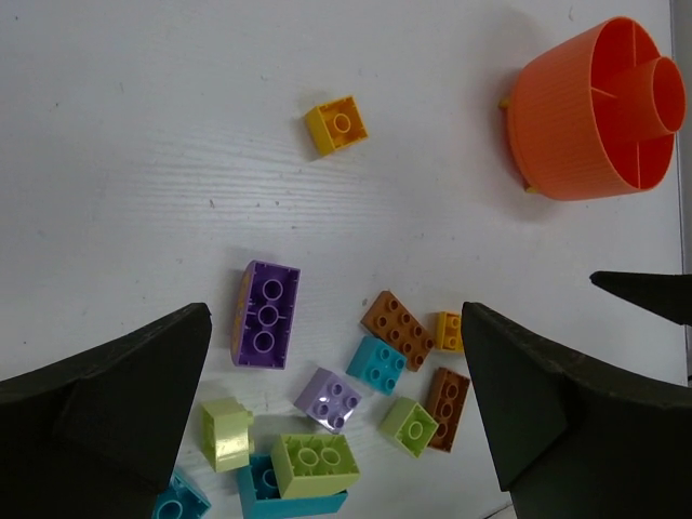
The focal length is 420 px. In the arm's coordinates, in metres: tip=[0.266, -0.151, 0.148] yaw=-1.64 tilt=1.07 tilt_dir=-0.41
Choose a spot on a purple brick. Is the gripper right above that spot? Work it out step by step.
Purple brick: at (263, 321)
Where the gripper would land: (226, 308)
Offset right in the picture ≈ 0.020 m
Offset up in the picture ≈ -0.009 m
Picture right, in the arm's axes = (cos(yaw), sin(yaw)) = (cos(-1.64), sin(-1.64)) = (-0.069, -0.998)
Picture up, in the arm's axes = (-sin(yaw), cos(yaw)) = (0.998, -0.069)
Move = offset right * picture right + offset up * picture up = 0.020 * (-0.069, -0.998) + (-0.009) * (0.998, -0.069) = (-0.010, -0.019) m
Target = tip + move = (0.266, -0.151) + (-0.010, -0.019) = (0.256, -0.170) m
Distance to move = sqrt((-0.010)^2 + (-0.019)^2) = 0.021 m
Lined up (within 0.02 m)? 0.021 >= 0.02, so no
